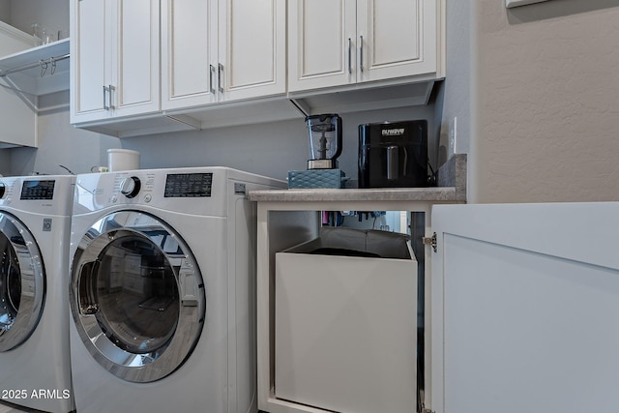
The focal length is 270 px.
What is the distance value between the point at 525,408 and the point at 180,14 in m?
1.96

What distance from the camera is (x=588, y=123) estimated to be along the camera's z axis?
0.59 m

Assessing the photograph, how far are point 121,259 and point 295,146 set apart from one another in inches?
42.0

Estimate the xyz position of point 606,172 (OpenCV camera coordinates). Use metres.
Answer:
(0.65, -0.07, 0.58)

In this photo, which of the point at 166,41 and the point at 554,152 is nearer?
the point at 554,152

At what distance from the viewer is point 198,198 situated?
93 cm

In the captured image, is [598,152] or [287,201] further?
[287,201]

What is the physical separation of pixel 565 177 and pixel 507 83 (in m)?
0.26

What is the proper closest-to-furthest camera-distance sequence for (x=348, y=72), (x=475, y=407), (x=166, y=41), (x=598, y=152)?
(x=475, y=407)
(x=598, y=152)
(x=348, y=72)
(x=166, y=41)

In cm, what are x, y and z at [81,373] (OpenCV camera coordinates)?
(-93, 68, 108)

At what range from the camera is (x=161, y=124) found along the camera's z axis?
184 cm

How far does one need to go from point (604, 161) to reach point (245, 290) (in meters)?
1.09

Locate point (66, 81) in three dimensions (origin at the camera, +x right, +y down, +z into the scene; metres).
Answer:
(-2.00, -1.03, 2.18)

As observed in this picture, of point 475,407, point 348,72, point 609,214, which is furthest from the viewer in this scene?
point 348,72

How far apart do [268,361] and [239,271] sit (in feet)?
1.19

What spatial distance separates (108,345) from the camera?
1035 mm

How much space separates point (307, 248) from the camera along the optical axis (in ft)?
4.05

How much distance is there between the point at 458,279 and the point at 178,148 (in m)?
1.96

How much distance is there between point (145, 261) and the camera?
1.05 m

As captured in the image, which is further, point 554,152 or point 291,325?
point 291,325

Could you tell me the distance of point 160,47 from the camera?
1490mm

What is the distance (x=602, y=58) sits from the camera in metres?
0.59

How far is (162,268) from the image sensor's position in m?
1.03
